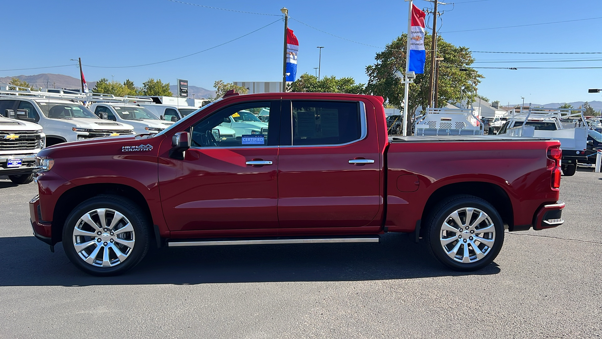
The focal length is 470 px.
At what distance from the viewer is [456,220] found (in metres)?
4.97

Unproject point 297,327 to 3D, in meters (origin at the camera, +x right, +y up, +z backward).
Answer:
(-0.03, -1.26, -3.77)

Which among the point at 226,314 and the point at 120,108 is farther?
the point at 120,108

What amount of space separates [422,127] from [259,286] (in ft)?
50.1

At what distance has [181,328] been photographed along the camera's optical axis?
3756 mm

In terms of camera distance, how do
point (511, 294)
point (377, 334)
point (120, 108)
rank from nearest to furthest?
point (377, 334) < point (511, 294) < point (120, 108)

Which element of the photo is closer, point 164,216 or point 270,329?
point 270,329

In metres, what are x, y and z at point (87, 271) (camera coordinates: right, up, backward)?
(-2.20, -1.05, -4.86)

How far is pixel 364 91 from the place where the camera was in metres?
42.8

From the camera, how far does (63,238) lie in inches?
187

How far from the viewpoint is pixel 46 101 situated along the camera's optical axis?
517 inches

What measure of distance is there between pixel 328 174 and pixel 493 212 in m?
1.79

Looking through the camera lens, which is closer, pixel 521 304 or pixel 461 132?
pixel 521 304

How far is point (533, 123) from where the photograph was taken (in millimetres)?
17578

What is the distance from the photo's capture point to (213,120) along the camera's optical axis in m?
4.95

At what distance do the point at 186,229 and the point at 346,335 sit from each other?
210 centimetres

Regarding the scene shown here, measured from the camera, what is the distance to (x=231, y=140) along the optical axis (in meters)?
4.91

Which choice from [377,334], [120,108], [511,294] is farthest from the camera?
[120,108]

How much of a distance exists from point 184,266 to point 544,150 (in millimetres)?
4075

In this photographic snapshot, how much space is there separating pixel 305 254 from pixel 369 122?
1862 mm

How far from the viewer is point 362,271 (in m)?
5.15

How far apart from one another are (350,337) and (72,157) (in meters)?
3.25

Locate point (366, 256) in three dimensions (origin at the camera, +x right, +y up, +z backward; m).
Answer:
(0.79, -1.05, -5.74)
